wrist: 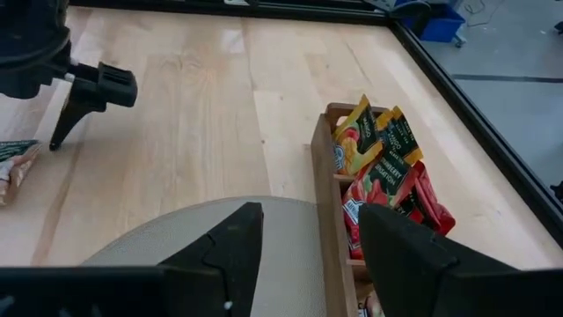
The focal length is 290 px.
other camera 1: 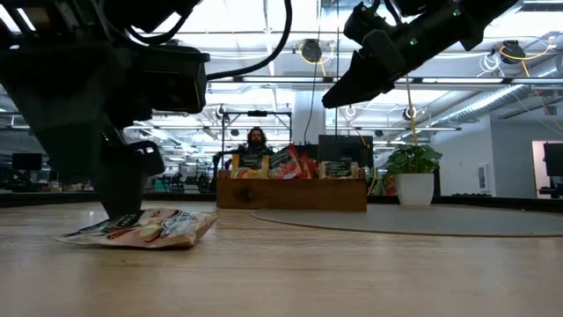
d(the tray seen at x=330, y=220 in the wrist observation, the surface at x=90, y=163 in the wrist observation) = 0.242 m
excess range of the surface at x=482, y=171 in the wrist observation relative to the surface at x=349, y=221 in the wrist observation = 0.128 m
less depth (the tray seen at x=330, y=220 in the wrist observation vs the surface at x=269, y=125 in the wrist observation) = the tray seen at x=330, y=220 in the wrist observation
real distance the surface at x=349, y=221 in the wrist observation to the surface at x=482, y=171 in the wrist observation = 0.239 m
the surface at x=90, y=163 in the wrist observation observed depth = 0.283 m
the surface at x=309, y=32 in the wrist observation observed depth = 0.531 m
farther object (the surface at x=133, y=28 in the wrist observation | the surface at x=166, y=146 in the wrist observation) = the surface at x=133, y=28 in the wrist observation
